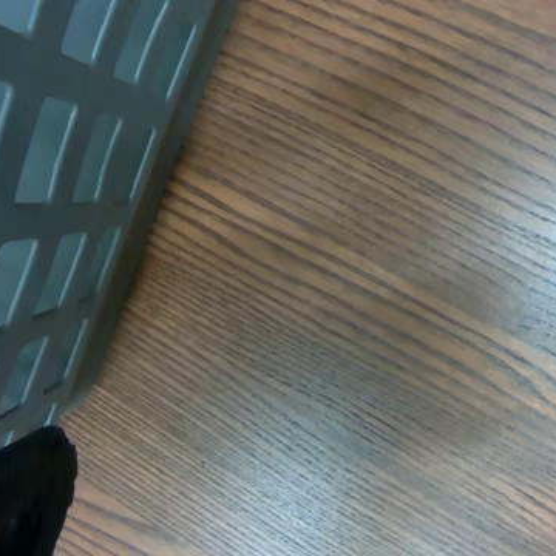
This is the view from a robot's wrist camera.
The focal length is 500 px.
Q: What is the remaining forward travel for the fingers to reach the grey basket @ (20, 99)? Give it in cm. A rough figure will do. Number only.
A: 6
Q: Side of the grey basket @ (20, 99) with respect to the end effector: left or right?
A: left
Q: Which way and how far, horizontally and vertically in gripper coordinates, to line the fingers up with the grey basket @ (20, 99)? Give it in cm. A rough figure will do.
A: left by 8 / up by 6
